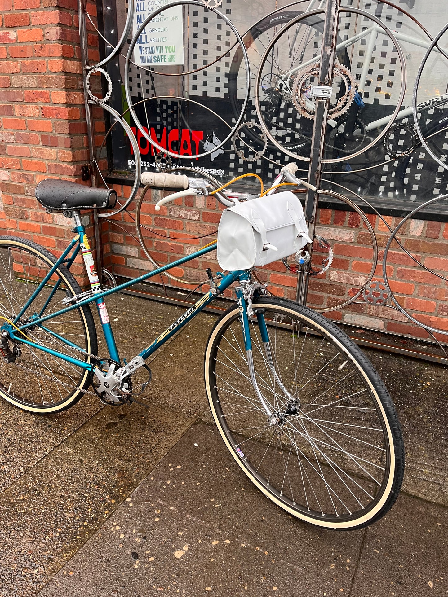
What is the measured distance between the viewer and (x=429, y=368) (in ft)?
10.2

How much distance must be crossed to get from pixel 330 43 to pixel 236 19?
78 centimetres

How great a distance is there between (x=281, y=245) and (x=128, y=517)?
1.32 m

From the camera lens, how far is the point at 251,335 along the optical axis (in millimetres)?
2809

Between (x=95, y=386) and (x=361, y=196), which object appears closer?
(x=95, y=386)

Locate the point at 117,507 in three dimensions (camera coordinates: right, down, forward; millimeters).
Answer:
(-468, 919, 2105)

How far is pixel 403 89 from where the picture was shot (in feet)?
9.04

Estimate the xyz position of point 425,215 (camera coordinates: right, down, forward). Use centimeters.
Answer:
(124, -51, 295)

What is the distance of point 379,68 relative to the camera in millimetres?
2822

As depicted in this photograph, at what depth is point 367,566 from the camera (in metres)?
1.87

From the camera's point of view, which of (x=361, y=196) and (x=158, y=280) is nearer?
(x=361, y=196)

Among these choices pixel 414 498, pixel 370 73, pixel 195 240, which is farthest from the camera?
pixel 195 240

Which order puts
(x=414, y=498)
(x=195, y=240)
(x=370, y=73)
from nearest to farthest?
1. (x=414, y=498)
2. (x=370, y=73)
3. (x=195, y=240)

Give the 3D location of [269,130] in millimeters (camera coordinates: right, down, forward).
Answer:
(304, -1121, 3201)

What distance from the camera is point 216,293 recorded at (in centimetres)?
207

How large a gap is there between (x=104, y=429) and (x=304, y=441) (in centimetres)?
107

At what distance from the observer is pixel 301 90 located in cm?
298

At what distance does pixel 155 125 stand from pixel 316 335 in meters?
1.95

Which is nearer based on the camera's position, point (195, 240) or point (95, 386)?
point (95, 386)

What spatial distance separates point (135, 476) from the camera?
2271 mm

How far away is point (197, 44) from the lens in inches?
127

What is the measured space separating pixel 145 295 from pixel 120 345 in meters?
0.74

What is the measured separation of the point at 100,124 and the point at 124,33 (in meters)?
0.72
